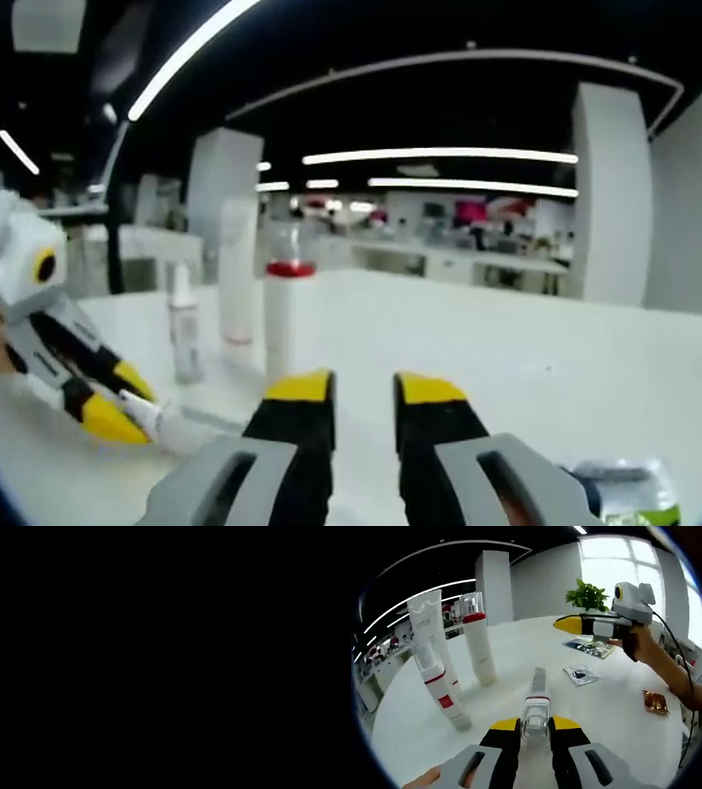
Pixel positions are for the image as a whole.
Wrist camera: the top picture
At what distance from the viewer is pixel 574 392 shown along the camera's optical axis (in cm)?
24.0

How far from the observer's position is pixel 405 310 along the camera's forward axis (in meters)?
0.610

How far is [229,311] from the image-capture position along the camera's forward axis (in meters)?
0.280

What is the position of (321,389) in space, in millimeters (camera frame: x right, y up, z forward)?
(-11, -46, 93)

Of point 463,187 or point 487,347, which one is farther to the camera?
point 463,187

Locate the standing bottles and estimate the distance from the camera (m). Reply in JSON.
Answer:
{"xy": [280, 318], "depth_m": 0.236}

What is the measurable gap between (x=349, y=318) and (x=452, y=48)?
8.774 feet

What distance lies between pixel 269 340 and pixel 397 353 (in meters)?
0.210

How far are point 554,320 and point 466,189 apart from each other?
4.406 m

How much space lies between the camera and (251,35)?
6.507 ft

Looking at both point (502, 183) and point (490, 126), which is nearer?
point (490, 126)

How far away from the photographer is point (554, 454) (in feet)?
0.493

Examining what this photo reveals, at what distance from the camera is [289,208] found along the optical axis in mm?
4864

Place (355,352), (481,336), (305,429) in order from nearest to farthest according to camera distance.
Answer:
(305,429) → (355,352) → (481,336)

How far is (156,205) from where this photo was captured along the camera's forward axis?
159.80 inches

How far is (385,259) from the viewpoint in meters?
3.143

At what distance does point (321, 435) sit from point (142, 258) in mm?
2013

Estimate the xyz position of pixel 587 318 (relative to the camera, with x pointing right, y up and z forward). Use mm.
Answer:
(636, -162, 541)
